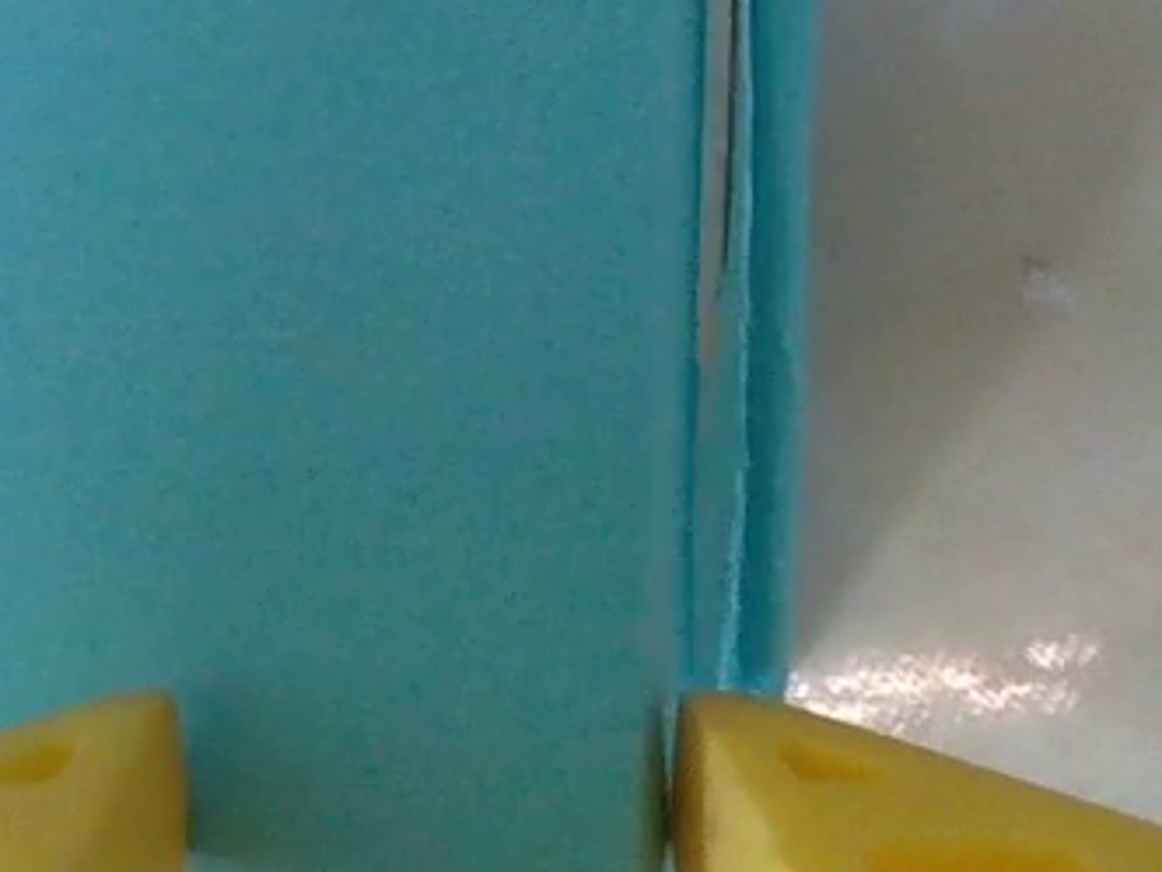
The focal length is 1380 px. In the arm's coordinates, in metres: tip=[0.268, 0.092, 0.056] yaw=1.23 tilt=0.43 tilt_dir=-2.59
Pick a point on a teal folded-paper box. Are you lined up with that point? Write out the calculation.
Teal folded-paper box: at (26, 148)
Spot straight below the gripper: (430, 763)
Gap right in the image: about -0.032 m
Gap up in the image: about 0.040 m
Image right, in the arm's axes = (cos(yaw), sin(yaw)) = (cos(1.23), sin(1.23)) = (0.334, 0.942)
Image up, in the arm's axes = (-sin(yaw), cos(yaw)) = (-0.942, 0.334)
Move = gap right * image right + gap up * image up = -0.032 * (0.334, 0.942) + 0.040 * (-0.942, 0.334) = (-0.048, -0.017) m
New position = tip + move = (0.268, 0.092) + (-0.048, -0.017) = (0.220, 0.075) m
Length of the move = sqrt((-0.048)^2 + (-0.017)^2) = 0.051 m
Lined up (within 0.02 m)? 0.051 >= 0.02, so no
